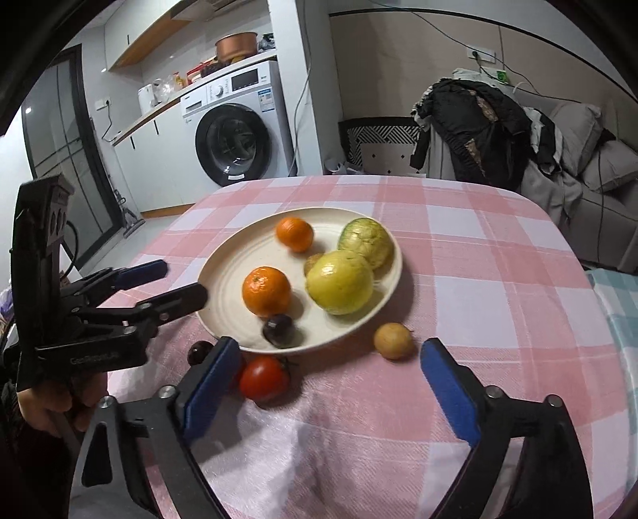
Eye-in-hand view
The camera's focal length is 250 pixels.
> How far would I have to move to get from the tan round fruit at pixel x=392, y=341 to the greener mottled fruit at pixel x=366, y=242 in a straight line?
8.5 cm.
> Identify whichever of the red tomato at pixel x=264, y=377 and the yellow-green fruit at pixel x=339, y=282 lies farther from the camera.
The yellow-green fruit.
> Give me the range from the camera to the pink checked table at pixel x=478, y=255.
23.0 cm.
> I'd like the distance from the camera to the spot at x=465, y=248.
24.2 cm.
> How far is the cream plate at pixel x=223, y=275 from me, looking through this camera?
24.9 cm.
> Distance between the pink checked table at pixel x=478, y=255 and the red tomato at pixel x=264, y=377 please
23.8 cm.
> Of the dark plum at pixel x=278, y=329 and the spot at x=170, y=292, which lies nearer to the camera?
The spot at x=170, y=292.
> Depth-wise, how much farther is the spot at x=527, y=268 than the tan round fruit at pixel x=392, y=341?
5.1 cm.
